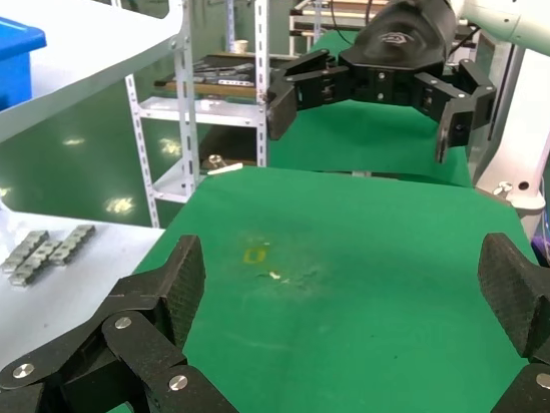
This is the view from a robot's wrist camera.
Q1. How much distance lies between the surface at <347, 118> and the surface at <303, 296>, point to point? Round it.
A1. Around 0.9 m

Q2. How distant is the surface at <335, 125> from the surface at <311, 235>? Round it.
A2. Around 0.7 m

Q3. Of the surface at <335, 125> and the surface at <311, 235>, is the latter farther from the camera? True or false?
A3. False

Q4. The surface at <347, 118> closer than the surface at <256, 406>? True or false?
A4. False

Q5. is the surface at <125, 173> closer than 1.5 m to the camera
True or false?
A5. False

Q6. How far do you reckon the surface at <256, 406> is from the surface at <125, 173>? Round it.
A6. Around 2.4 m

Q7. Work out which of the surface at <335, 161> and the surface at <303, 296> is closer to the camera.
A7. The surface at <303, 296>

